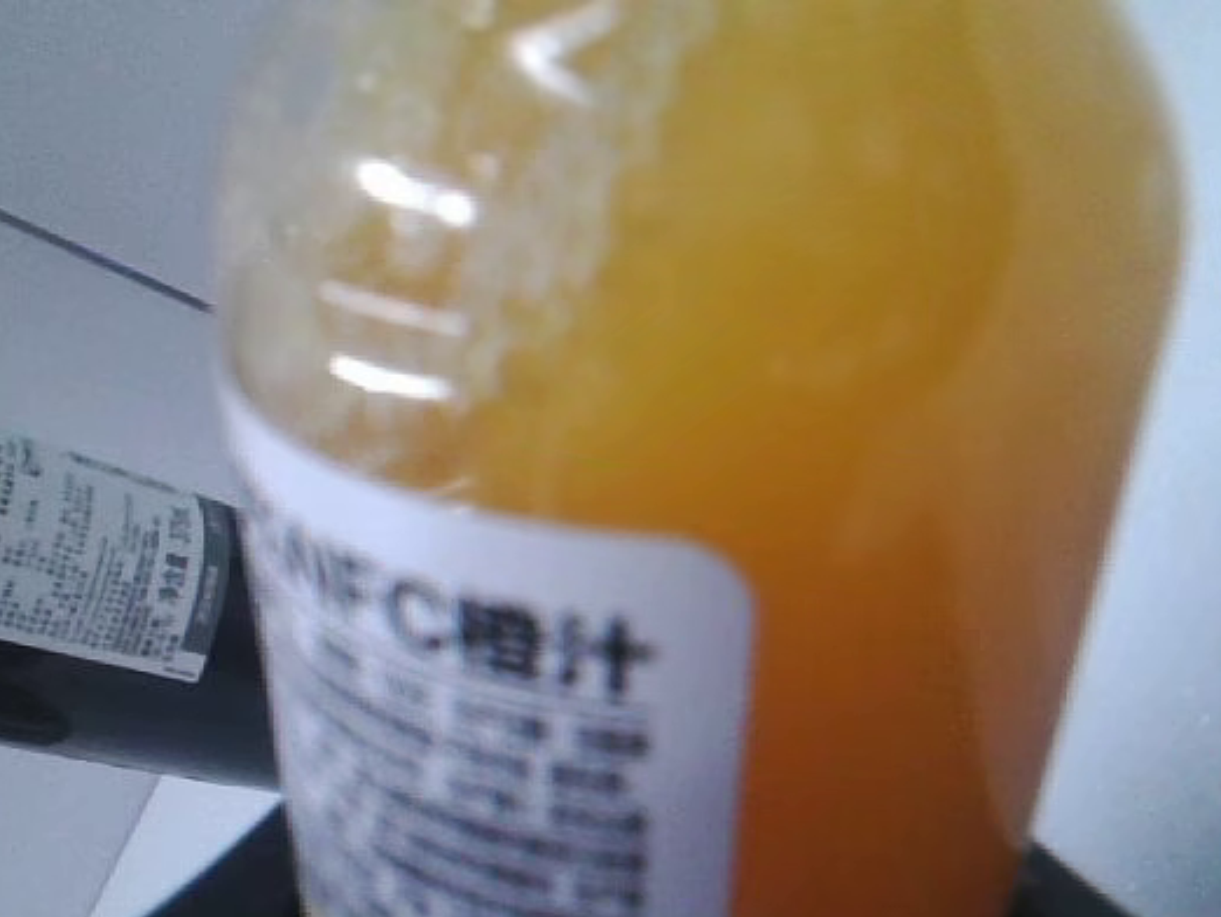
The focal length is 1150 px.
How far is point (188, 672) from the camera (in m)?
0.223
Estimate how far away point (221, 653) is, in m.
0.227
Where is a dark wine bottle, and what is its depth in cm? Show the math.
Position in the image: (57, 607)
Endpoints: (39, 748), (92, 460)
Size in the image = √((92 − 39)² + (748 − 460)²) = 293 px
Physical size ≈ 5.5 cm
Distance = focal length × physical size ÷ size in the image = 1150 × 5.5 ÷ 293 = 21.6 cm
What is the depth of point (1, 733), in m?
0.215
